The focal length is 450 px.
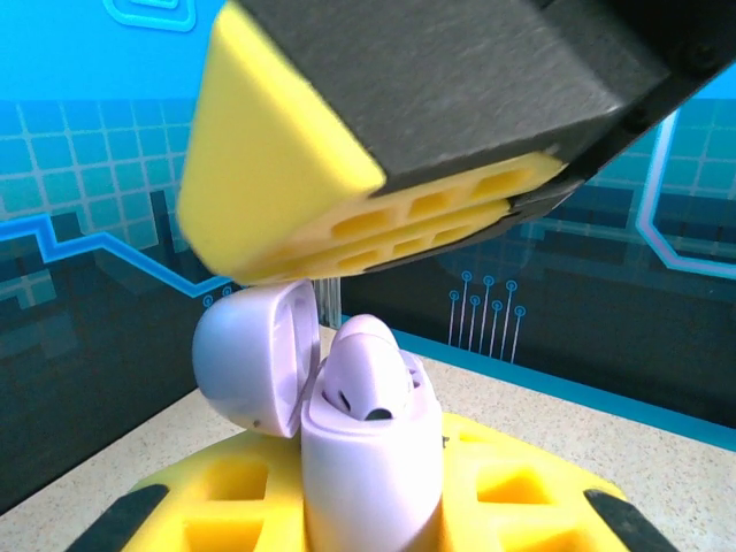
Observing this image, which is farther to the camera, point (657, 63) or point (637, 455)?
point (637, 455)

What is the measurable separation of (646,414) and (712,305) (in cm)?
17.3

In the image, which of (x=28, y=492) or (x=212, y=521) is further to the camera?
(x=28, y=492)

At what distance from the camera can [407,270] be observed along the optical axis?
790mm

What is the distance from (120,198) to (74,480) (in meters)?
0.326

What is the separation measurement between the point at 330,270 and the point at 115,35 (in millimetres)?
528

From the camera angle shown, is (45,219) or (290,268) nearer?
(290,268)

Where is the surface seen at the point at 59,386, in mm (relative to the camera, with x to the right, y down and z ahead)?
(-344, 124, 493)

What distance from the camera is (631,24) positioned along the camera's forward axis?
2.49 inches

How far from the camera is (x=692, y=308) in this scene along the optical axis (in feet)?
1.883

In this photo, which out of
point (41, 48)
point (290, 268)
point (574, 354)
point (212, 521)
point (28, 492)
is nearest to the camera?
point (212, 521)

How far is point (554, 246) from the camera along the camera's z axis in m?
0.642

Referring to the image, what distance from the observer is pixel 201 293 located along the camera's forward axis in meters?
0.640

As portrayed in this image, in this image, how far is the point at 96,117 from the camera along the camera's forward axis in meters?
0.475

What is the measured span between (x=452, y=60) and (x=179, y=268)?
60.5cm

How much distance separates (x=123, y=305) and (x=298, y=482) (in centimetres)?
55.9

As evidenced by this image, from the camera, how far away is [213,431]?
1.897 feet

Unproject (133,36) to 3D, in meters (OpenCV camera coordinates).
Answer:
(-0.259, -0.265, 0.491)

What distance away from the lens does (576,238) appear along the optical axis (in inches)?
24.51

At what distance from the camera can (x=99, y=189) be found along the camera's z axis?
1.614 feet

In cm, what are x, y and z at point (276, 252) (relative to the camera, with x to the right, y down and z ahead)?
(-1.4, -0.3, 6.8)

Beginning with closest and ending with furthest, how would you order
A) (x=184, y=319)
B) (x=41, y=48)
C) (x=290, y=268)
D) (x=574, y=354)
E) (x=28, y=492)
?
(x=290, y=268), (x=41, y=48), (x=28, y=492), (x=184, y=319), (x=574, y=354)

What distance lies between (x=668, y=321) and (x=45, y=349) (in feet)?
2.488
